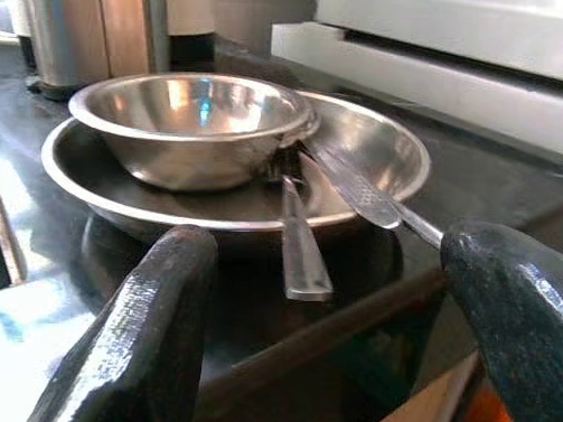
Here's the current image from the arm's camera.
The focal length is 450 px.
From the lens, the point at (139, 97) is about 25 centimetres away.
Taking depth into account, the steel bowl @ (189, 121) and the wide steel pan @ (375, 149) are 11 centimetres apart.
As for the point at (303, 166) and the point at (486, 269), the farther away is the point at (303, 166).
The distance between the camera and the point at (124, 340) comes out to 6 centimetres.
Going straight from the point at (124, 340) to the point at (450, 216) covers 20 centimetres.
As the crow flies, the point at (139, 97) to the point at (13, 218) is 9 centimetres.
From the point at (303, 166) to the point at (486, 269) it is 16 centimetres.
